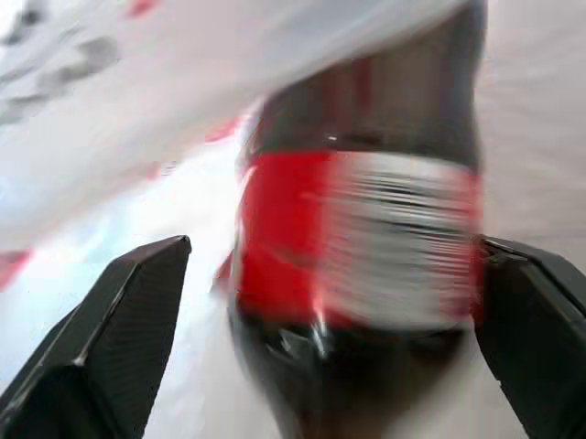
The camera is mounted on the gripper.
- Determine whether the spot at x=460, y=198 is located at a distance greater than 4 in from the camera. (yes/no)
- no
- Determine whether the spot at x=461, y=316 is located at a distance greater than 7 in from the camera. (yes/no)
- no
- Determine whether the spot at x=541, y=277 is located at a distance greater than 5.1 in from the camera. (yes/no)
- no
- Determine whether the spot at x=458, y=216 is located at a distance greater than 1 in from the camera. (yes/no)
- yes
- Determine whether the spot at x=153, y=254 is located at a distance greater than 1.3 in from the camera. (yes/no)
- yes
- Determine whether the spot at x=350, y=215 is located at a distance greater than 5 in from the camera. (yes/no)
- no
